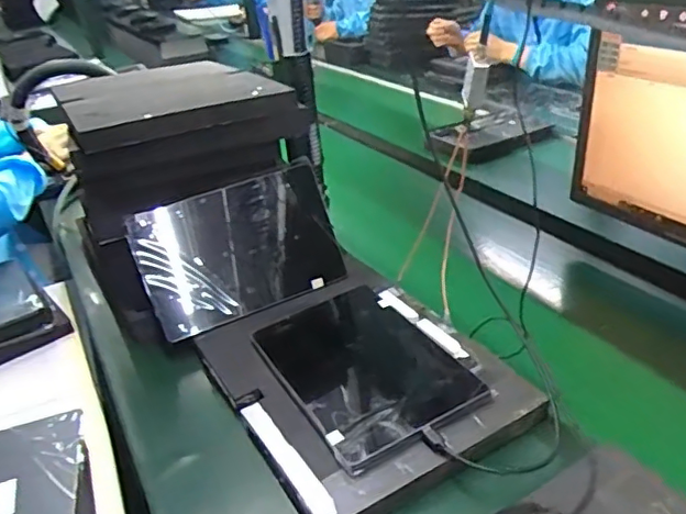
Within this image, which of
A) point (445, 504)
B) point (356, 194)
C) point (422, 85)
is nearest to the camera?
point (445, 504)

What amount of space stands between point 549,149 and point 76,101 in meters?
0.92

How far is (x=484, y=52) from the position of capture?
163.8 cm

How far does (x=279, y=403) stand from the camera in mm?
648

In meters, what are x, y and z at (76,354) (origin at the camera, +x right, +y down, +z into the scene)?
(-0.429, 0.157, 1.006)

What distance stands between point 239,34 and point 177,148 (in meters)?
1.97

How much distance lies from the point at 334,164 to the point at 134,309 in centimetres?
58.9

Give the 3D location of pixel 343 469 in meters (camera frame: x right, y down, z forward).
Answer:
(0.000, 0.192, 0.564)

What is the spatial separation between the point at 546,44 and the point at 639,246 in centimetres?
85.8

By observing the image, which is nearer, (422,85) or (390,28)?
(422,85)

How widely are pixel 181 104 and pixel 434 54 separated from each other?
1.29 metres

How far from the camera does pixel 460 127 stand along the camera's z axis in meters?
1.38

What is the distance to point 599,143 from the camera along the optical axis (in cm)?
87.3

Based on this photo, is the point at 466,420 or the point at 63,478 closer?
the point at 466,420

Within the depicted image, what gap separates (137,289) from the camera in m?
0.76

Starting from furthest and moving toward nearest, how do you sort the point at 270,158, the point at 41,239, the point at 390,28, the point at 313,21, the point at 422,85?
the point at 313,21 → the point at 390,28 → the point at 422,85 → the point at 41,239 → the point at 270,158

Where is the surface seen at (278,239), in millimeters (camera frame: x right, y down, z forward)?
(-147, -39, 1426)

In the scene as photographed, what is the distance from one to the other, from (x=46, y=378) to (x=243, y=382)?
45.0 cm

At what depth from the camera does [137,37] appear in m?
2.45

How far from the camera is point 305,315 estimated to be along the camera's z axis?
0.77 m

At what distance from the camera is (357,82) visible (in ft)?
6.19

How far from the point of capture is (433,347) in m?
0.68

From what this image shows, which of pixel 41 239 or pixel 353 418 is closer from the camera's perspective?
pixel 353 418
